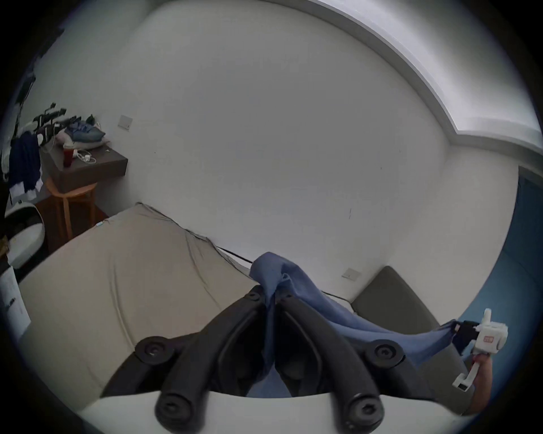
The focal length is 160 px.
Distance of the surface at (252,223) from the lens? About 102.0 cm.
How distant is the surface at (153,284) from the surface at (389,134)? About 158.6 cm.
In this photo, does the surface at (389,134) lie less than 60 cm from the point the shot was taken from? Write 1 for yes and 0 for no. 0
